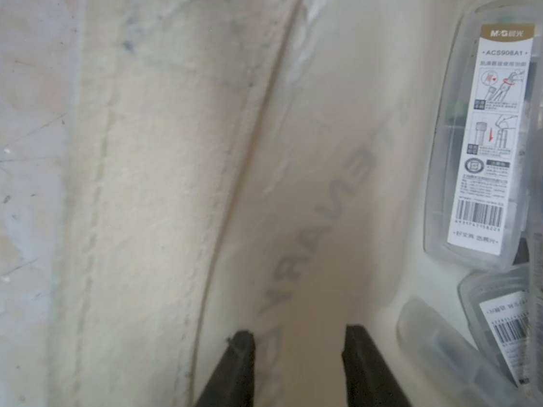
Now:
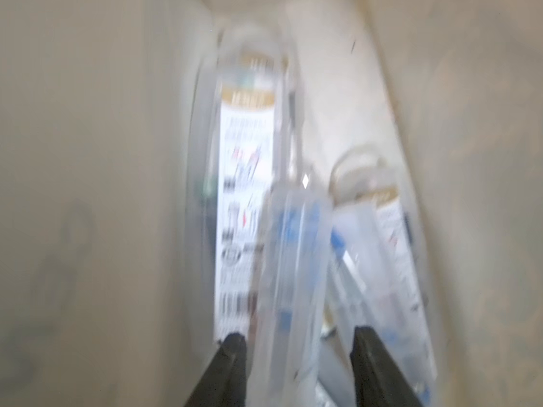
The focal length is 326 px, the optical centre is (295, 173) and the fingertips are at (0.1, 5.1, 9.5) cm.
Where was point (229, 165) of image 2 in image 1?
[481, 88]
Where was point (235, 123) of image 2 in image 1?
[491, 52]
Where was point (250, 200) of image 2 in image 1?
[499, 120]
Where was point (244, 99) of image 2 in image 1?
[502, 34]
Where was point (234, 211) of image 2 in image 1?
[482, 128]
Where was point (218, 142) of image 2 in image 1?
[472, 69]
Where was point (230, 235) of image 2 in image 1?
[475, 148]
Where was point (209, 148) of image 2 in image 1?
[463, 77]
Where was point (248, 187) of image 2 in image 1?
[498, 108]
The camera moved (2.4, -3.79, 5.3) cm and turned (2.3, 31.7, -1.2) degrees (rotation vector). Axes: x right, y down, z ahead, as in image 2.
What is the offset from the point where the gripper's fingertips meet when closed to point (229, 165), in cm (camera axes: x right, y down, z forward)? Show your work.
Same point in image 1: (481, 88)
Lens distortion: small, but non-square pixels can throw off triangulation
Depth by eye ~ 17.6 cm
Right of the camera = (x - centre x) * depth / focal length = (229 - 295) * 17.6 / 326 = -3.6 cm
Down from the camera = (y - centre y) * depth / focal length = (165 - 173) * 17.6 / 326 = -0.4 cm
Offset = (right, down, depth) - fingertips = (-3.6, -0.4, 17.6) - (0.1, 5.1, 9.5) = (-3.7, -5.5, 8.1) cm
Between the fingers? no
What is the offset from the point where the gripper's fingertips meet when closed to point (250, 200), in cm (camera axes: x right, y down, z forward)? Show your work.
Same point in image 1: (499, 120)
Lens distortion: small, but non-square pixels can throw off triangulation
Depth by eye ~ 17.4 cm
Right of the camera = (x - centre x) * depth / focal length = (250 - 295) * 17.4 / 326 = -2.4 cm
Down from the camera = (y - centre y) * depth / focal length = (200 - 173) * 17.4 / 326 = 1.4 cm
Offset = (right, down, depth) - fingertips = (-2.4, 1.4, 17.4) - (0.1, 5.1, 9.5) = (-2.5, -3.7, 7.9) cm
Between the fingers? no
